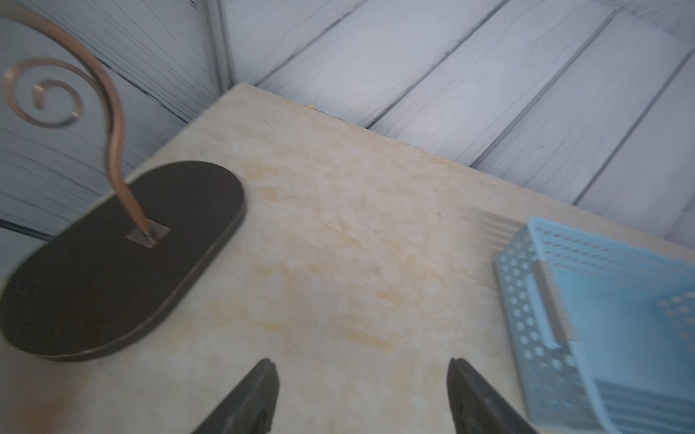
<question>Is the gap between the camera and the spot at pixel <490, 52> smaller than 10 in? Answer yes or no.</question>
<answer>no</answer>
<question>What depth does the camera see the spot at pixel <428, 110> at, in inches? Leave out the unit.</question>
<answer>17.2</answer>
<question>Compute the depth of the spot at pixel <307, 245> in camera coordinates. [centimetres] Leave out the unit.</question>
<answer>29.2</answer>
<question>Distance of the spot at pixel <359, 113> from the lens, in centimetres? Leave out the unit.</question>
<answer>46.1</answer>
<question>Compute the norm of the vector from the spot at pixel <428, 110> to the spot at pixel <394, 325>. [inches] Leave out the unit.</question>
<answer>13.9</answer>
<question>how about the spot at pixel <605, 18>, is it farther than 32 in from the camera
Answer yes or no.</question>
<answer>no</answer>
